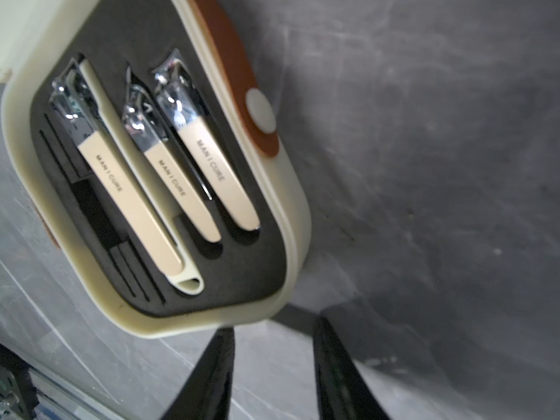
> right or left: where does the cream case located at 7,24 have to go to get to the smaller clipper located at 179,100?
right
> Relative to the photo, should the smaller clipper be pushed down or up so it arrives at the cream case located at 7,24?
up
